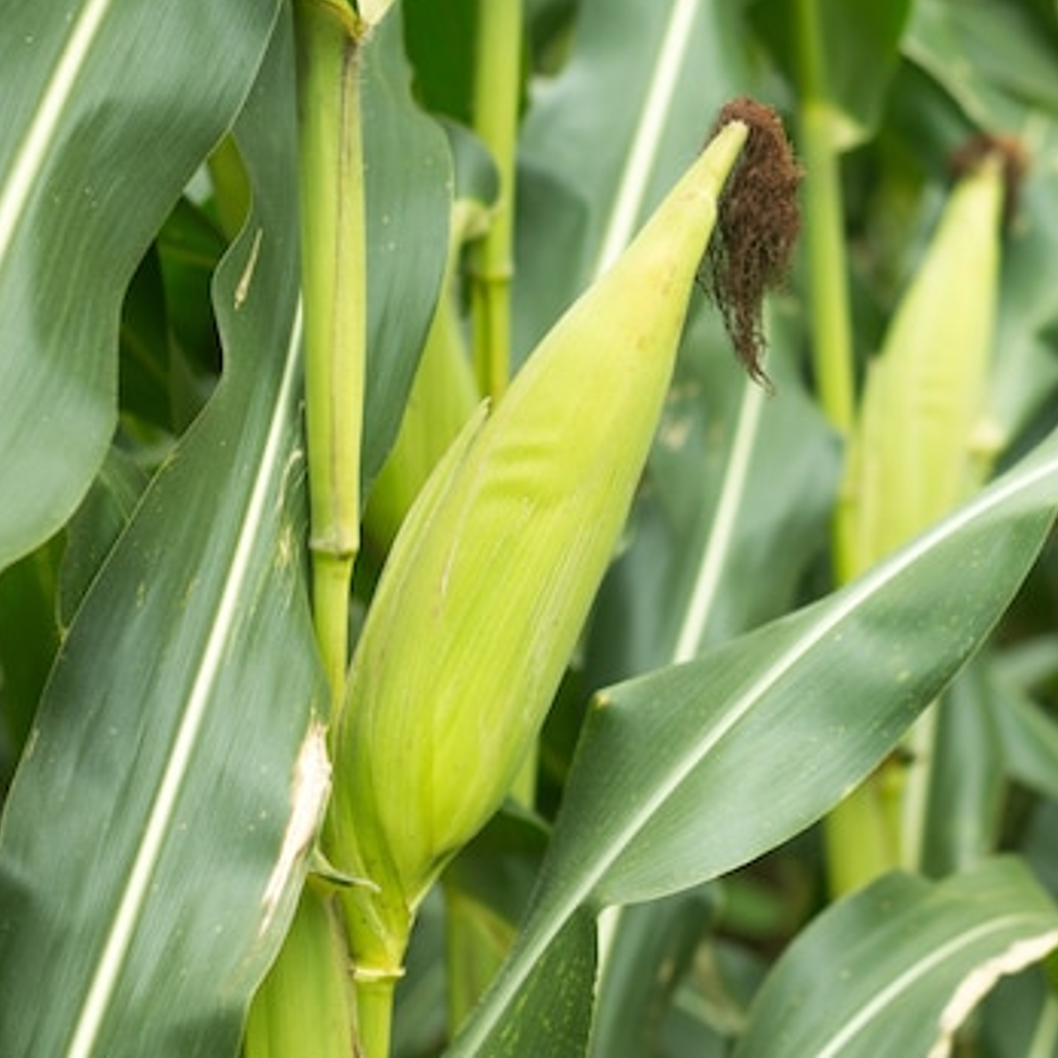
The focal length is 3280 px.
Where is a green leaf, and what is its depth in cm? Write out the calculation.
Pixel: (196, 663)
Edges: (77, 1047), (397, 32)
Apparent size = √((397 − 77)² + (1047 − 32)²) = 1064 px
Real size ≈ 32.4 cm
Distance = focal length × real size ÷ apparent size = 3280 × 32.4 ÷ 1064 = 99.9 cm
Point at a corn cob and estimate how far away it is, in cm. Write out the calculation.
Pixel: (513, 556)
Edges: (361, 971), (739, 105)
Apparent size = √((739 − 361)² + (971 − 105)²) = 945 px
Real size ≈ 28.8 cm
Distance = focal length × real size ÷ apparent size = 3280 × 28.8 ÷ 945 = 100.0 cm
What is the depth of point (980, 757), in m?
1.396
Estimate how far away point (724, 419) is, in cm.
127.9
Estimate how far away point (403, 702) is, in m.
0.998
